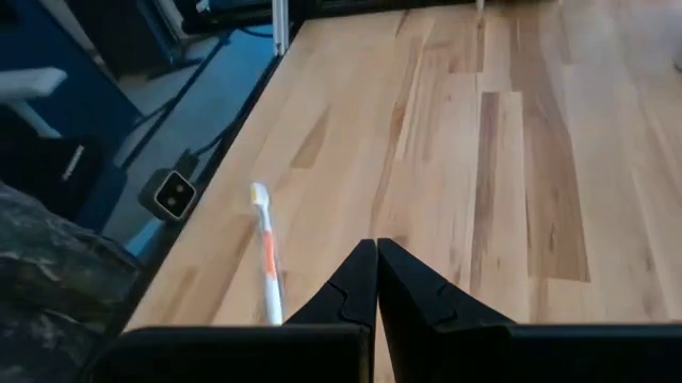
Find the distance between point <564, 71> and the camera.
40.4 centimetres

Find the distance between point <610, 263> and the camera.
26.8 centimetres

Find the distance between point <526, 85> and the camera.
40.5 centimetres

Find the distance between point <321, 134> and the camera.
43.7 centimetres

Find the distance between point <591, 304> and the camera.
25.4 centimetres

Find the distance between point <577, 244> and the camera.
28.3 centimetres

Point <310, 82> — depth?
51.3 centimetres

